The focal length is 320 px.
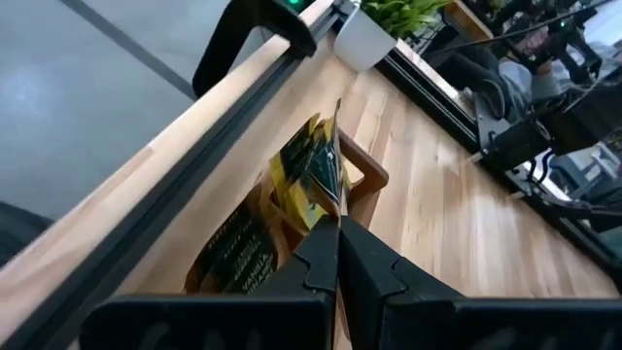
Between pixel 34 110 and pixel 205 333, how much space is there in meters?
1.29

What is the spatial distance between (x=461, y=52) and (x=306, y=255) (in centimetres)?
160.5

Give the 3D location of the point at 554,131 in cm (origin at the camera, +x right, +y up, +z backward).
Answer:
(35.3, 6.7, -45.6)

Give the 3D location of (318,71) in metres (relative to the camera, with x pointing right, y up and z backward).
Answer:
(0.006, 0.130, -0.385)

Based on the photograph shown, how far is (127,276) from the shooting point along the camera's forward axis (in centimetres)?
16.8

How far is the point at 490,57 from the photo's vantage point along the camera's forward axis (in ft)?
4.68

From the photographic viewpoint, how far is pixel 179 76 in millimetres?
1379

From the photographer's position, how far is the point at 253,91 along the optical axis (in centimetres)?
27.5

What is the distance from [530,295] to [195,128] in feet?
1.48

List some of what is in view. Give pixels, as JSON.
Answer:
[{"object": "yellow packet", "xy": [311, 169]}]

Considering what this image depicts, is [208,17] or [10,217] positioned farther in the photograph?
[208,17]

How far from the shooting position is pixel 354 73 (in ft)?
1.43

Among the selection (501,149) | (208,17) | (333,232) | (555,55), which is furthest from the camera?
(208,17)

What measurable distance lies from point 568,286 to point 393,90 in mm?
409

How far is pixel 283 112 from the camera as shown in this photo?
0.31 metres

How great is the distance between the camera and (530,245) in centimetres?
48.0

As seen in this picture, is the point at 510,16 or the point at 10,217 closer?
the point at 10,217

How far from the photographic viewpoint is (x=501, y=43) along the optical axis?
1.46 meters
